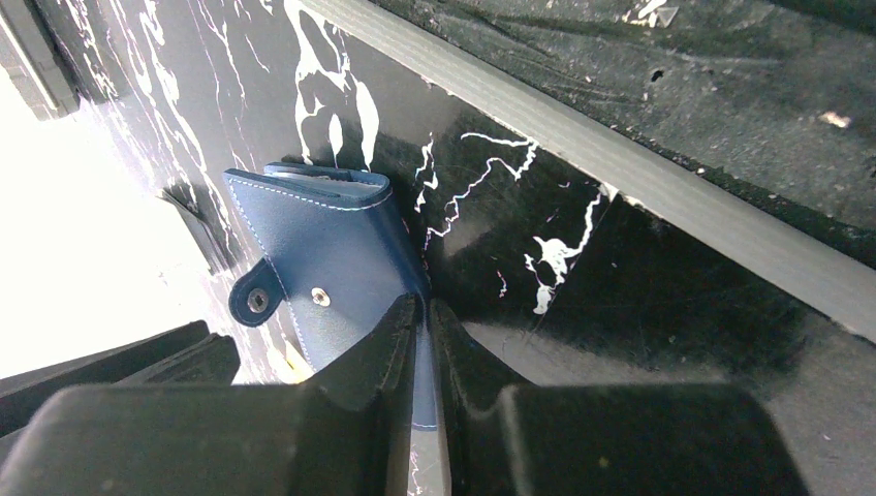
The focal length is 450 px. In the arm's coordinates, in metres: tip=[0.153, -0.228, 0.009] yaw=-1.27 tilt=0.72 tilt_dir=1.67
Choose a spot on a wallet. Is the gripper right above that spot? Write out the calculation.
Wallet: pixel (339, 266)
Spot straight below the gripper: (429, 299)
Error right in the image ≈ -0.028 m
Error up in the image ≈ 0.008 m
Image right, in the arm's axes = (cos(yaw), sin(yaw)) = (cos(-1.27), sin(-1.27)) = (0.296, -0.955)
Image up, in the arm's axes = (-sin(yaw), cos(yaw)) = (0.955, 0.296)
Move = error right × image right + error up × image up = -0.028 × (0.296, -0.955) + 0.008 × (0.955, 0.296) = (-0.001, 0.029) m
New position = tip + move = (0.153, -0.228) + (-0.001, 0.029) = (0.152, -0.199) m
Distance to move = √((-0.001)² + 0.029²) = 0.029 m
Lined up (within 0.02 m)? 0.029 ≥ 0.02, so no
